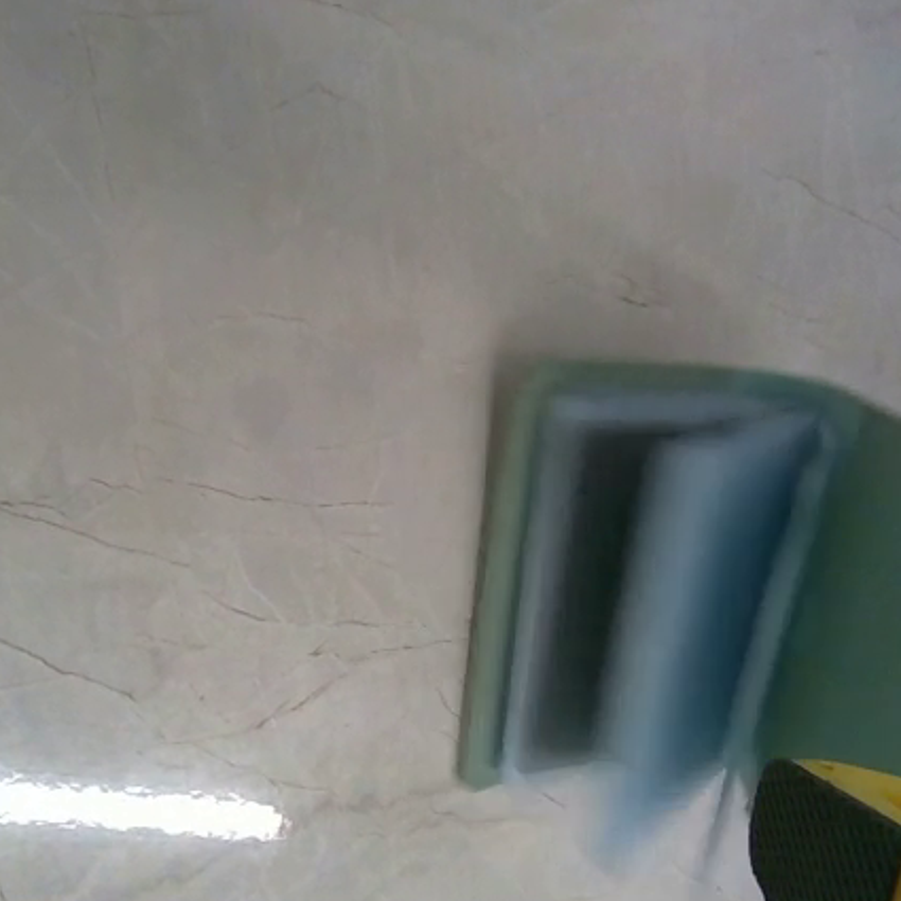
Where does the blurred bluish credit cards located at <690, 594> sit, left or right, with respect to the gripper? Right
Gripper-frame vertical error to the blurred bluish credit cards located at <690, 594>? Down 43 millimeters
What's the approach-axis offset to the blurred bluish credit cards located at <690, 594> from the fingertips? 108 millimeters
